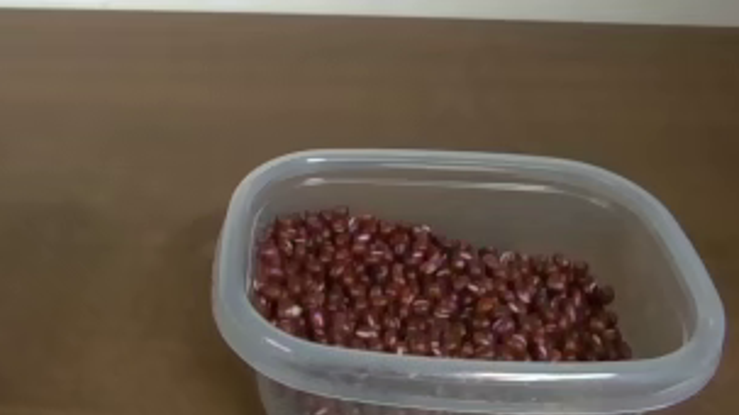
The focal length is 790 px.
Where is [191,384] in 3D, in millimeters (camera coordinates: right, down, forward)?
(-71, 71, 311)

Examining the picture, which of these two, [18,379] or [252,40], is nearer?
[18,379]

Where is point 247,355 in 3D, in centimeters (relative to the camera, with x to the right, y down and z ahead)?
(-3.7, 4.4, 23.5)

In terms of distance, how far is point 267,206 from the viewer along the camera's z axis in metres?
0.298

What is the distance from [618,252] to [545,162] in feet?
0.143

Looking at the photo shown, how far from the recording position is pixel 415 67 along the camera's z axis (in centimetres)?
55.5

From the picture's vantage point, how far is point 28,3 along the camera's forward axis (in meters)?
0.591

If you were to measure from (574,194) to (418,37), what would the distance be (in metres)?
0.303

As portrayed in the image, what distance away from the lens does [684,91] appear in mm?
552

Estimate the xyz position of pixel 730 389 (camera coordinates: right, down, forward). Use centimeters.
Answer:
(14.2, 7.2, 33.8)

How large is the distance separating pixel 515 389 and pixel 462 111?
29.6 cm

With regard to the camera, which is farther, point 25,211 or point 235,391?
point 25,211

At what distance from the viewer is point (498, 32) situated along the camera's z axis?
2.004ft

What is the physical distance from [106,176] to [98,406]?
159mm

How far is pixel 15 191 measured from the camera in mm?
402

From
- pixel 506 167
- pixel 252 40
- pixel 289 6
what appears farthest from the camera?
pixel 289 6

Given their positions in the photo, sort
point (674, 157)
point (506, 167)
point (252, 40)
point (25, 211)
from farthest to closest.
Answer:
point (252, 40) > point (674, 157) > point (25, 211) > point (506, 167)

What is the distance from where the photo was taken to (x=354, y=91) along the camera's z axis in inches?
20.43

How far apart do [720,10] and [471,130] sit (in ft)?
0.902

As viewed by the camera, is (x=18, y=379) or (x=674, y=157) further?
(x=674, y=157)

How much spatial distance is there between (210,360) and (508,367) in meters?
0.136

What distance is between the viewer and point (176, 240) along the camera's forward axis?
0.383 metres

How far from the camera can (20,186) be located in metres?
0.404
